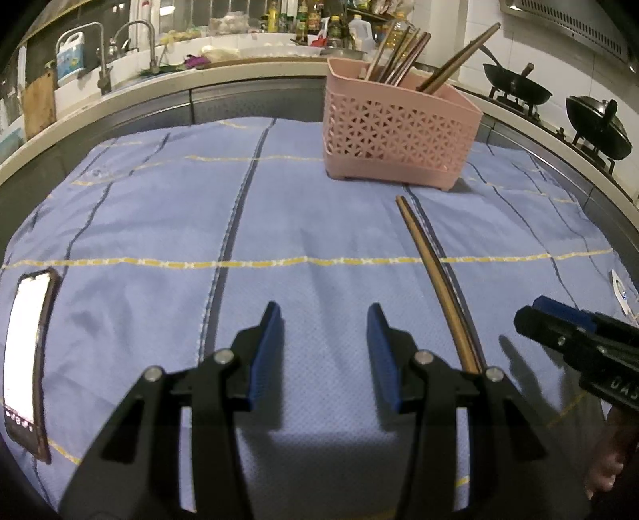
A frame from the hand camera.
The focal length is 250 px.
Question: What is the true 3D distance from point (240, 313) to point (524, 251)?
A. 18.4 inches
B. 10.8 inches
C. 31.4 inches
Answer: B

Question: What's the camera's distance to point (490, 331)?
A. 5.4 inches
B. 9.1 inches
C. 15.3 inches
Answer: A

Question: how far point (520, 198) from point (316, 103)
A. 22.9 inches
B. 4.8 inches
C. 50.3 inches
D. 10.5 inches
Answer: A

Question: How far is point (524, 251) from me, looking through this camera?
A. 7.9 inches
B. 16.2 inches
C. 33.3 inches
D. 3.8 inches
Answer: A

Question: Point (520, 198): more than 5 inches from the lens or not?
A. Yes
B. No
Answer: A

